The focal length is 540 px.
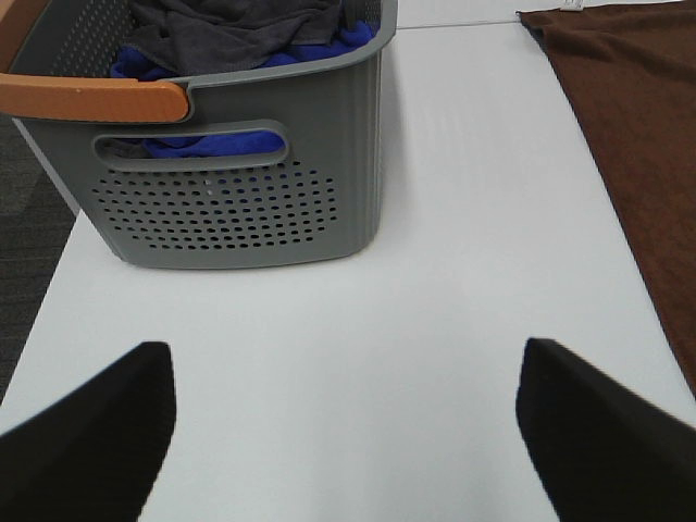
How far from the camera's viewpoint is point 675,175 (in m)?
0.489

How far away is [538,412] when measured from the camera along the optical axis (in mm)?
111

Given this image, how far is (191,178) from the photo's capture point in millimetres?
360

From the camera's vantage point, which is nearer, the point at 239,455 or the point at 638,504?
the point at 638,504

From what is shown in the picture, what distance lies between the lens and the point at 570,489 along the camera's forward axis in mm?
99

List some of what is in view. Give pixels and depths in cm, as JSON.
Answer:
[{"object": "orange handle", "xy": [92, 100], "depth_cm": 30.3}]

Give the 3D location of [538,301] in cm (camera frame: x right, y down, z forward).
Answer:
(14.7, 4.9, 41.0)

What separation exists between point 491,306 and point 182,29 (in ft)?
1.328

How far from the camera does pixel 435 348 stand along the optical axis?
390mm

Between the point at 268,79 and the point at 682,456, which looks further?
the point at 268,79

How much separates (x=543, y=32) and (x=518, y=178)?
24.7cm

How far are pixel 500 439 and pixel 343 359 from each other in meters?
0.117

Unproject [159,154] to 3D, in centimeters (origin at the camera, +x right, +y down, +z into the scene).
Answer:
(-14.0, -6.2, 40.4)

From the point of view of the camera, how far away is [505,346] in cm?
38.7

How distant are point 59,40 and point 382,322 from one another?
13.14 inches

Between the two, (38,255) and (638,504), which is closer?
(638,504)

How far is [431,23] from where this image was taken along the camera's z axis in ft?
2.280

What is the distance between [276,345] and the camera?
1.314 ft
